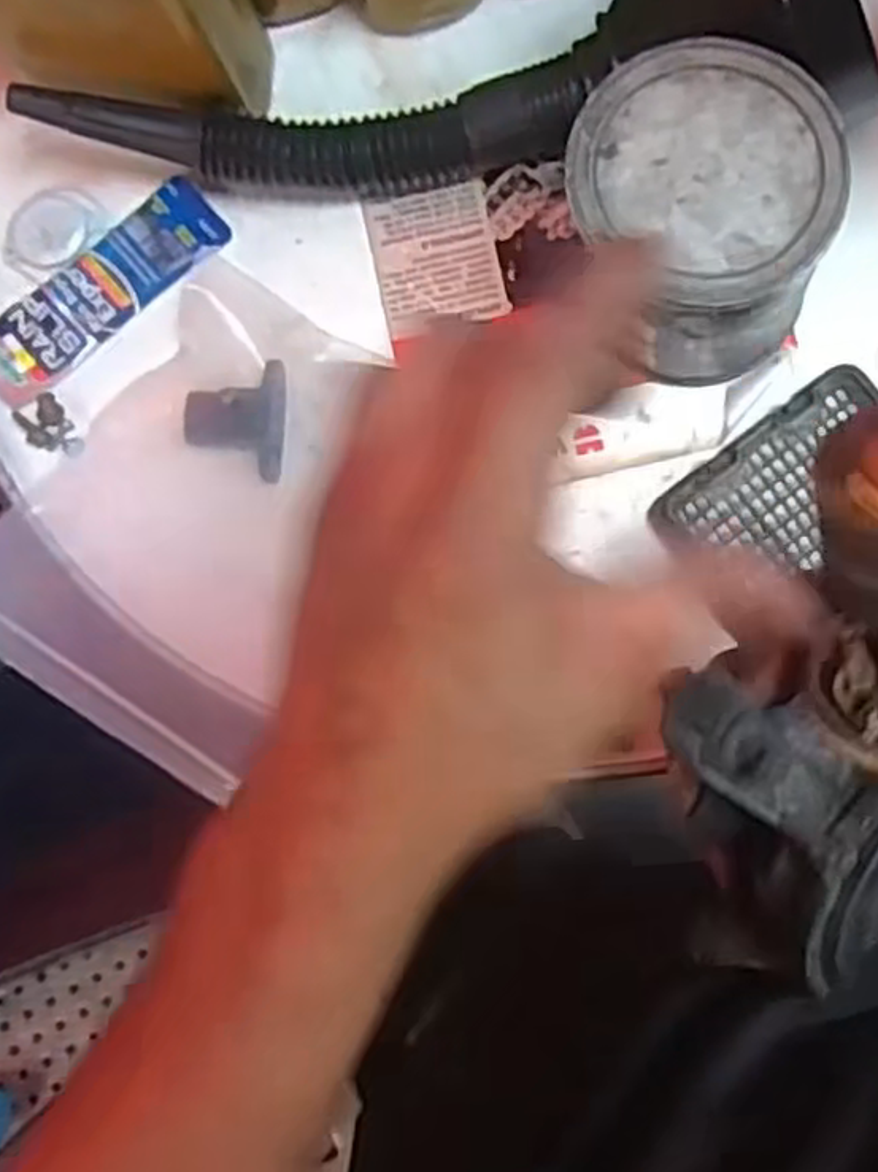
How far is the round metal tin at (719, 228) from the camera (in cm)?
42.9
